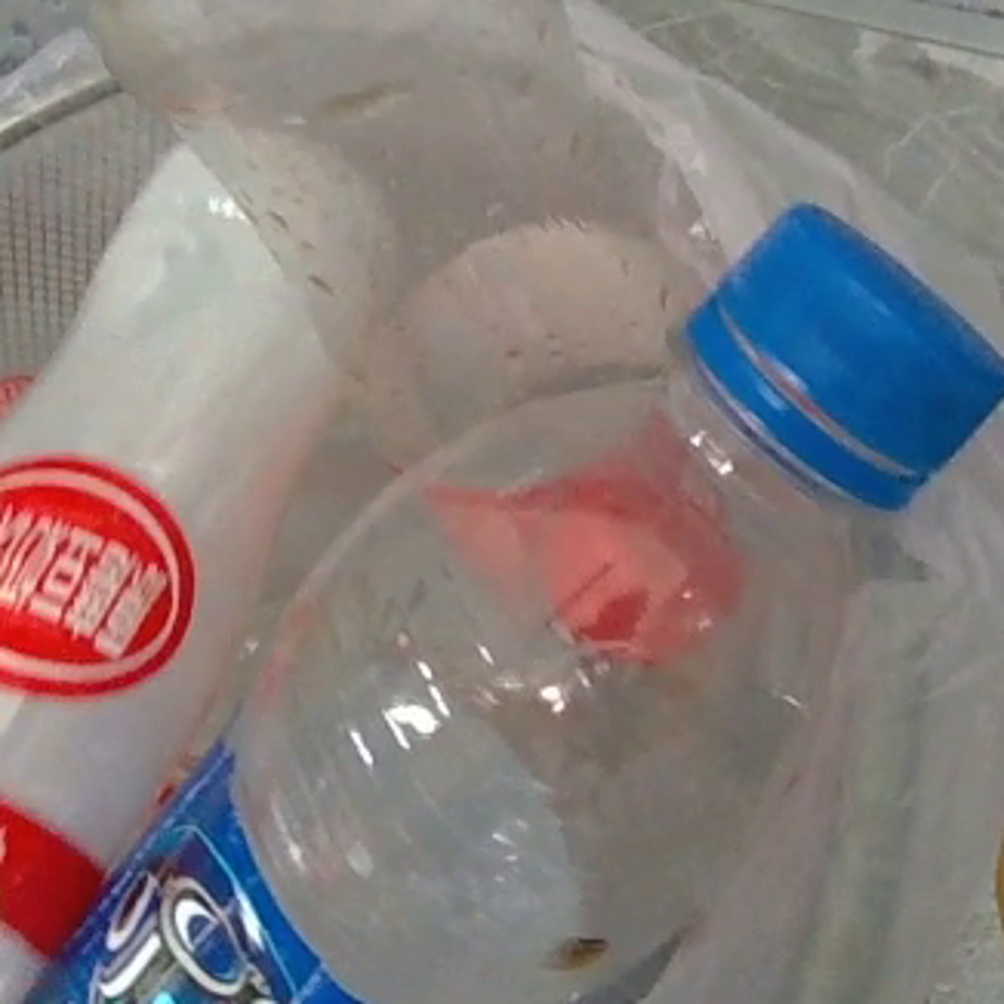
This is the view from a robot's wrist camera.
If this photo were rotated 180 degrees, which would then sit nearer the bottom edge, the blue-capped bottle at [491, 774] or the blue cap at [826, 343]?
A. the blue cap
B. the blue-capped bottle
A
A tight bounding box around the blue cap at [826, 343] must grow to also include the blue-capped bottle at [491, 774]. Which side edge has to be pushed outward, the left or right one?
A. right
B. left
B
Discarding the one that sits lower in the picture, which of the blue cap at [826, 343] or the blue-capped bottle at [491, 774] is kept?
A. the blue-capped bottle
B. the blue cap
B
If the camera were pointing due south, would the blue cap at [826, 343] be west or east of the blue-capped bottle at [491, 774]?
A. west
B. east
A
